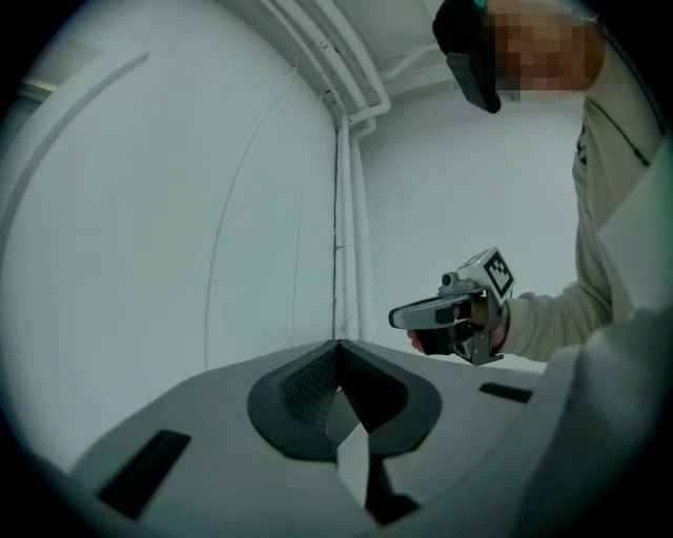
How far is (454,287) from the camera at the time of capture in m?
0.215

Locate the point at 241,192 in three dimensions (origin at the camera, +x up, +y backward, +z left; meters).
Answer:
(0.213, -0.394, 0.275)

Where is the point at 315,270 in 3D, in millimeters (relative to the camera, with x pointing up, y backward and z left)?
(-18, -655, 87)

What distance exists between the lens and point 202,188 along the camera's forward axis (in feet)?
0.974

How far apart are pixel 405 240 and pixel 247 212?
0.869m

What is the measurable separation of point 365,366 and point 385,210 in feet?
3.647

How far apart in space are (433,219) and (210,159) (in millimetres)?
1113

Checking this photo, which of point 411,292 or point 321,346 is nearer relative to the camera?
point 321,346

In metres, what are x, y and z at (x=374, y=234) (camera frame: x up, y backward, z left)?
(0.212, -1.035, -0.255)

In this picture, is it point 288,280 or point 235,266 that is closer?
point 235,266

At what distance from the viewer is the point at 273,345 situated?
42.8 centimetres

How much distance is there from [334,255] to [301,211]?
10.98 inches

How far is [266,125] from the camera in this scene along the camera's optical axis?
0.476 meters

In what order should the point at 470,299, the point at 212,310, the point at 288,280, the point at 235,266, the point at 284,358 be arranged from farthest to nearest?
the point at 288,280, the point at 235,266, the point at 212,310, the point at 470,299, the point at 284,358

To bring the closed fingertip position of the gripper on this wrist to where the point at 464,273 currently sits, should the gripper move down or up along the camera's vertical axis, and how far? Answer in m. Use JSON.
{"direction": "up", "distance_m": 0.042}

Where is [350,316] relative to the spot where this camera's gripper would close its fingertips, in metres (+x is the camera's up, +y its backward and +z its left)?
(-0.171, -0.572, -0.053)

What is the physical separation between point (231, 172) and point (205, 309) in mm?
372

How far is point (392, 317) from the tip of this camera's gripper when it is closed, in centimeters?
10.2

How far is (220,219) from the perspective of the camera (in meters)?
0.339

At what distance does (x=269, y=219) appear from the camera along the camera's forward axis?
479 mm

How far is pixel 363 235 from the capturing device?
0.974 meters

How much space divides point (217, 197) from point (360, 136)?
4.809ft

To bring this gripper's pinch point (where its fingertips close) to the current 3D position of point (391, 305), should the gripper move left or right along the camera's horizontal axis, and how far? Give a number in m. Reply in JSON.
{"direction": "right", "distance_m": 0.314}

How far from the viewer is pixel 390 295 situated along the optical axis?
90.6 cm

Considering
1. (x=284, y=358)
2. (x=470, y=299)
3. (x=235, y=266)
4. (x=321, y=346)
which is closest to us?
(x=284, y=358)

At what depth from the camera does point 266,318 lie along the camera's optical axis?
0.425 m

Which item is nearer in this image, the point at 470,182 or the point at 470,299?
the point at 470,299
